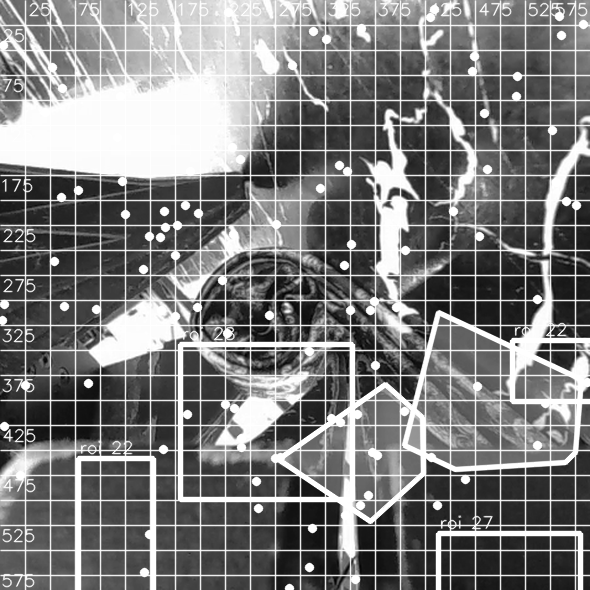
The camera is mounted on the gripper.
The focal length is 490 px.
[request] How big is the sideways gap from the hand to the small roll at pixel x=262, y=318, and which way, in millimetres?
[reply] 24 mm to the left, approximately.
